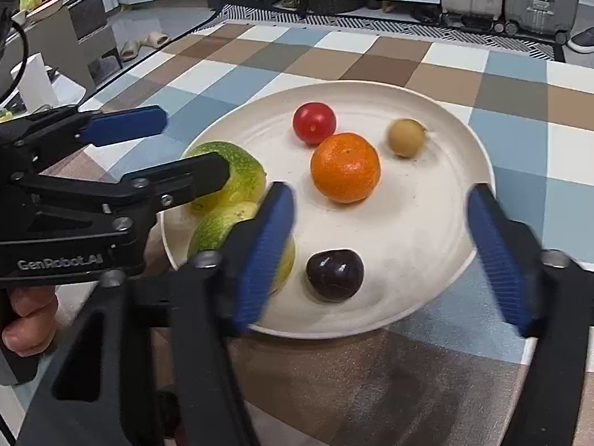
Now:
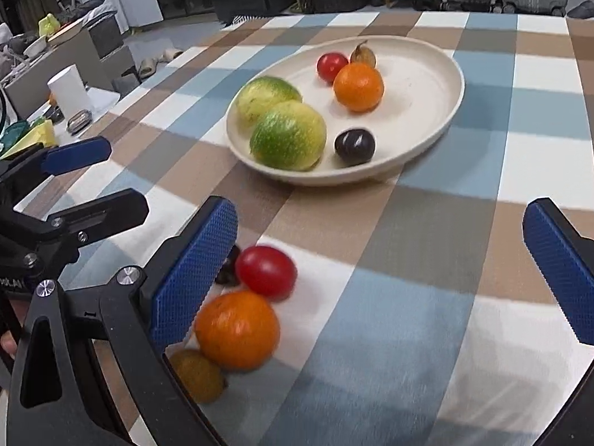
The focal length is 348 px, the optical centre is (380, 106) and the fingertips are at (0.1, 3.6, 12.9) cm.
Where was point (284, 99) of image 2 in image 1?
[239, 195]
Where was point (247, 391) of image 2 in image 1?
out of view
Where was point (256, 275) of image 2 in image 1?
out of view
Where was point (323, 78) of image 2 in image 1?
[300, 137]
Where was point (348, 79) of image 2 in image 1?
[333, 161]
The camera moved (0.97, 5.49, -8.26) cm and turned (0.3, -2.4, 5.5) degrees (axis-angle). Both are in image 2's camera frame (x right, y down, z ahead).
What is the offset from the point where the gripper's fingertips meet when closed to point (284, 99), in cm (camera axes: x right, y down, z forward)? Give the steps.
Same point in image 1: (239, 195)
Lens distortion: large, but it mostly cancels out here
Corrected for the turn = (239, 195) rotated by (-0.3, 2.4, -5.5) degrees = (265, 208)
Shift in y = 208 - 99 = 109 px
Pixels from centre = 208 - 106 = 102 px
Depth = (focal length × move down - pixels from centre × move ahead) / shift = (348 × 5.49 - 102 × (-8.26)) / 109 = (1910.52 - (-842.52)) / 109 = 2753.04 / 109 = 25.3 cm
Right of the camera ≈ -7.2 cm
Down from the camera ≈ -0.5 cm
From the fingertips = (right, down, depth) - fingertips = (-7.2, -0.5, 25.3) - (0.1, 3.6, 12.9) = (-7.3, -4.1, 12.4) cm
Is that point where the fingertips would close? no
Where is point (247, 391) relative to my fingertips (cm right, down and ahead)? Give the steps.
Same point in image 1: out of view, so can't triangulate
Estimated depth ≈ 11.4 cm
Right of the camera ≈ -6.4 cm
Down from the camera ≈ 13.5 cm
From the fingertips = (right, down, depth) - fingertips = (-6.4, 13.5, 11.4) - (0.1, 3.6, 12.9) = (-6.5, 9.9, -1.5) cm
Is that point where the fingertips would close? no
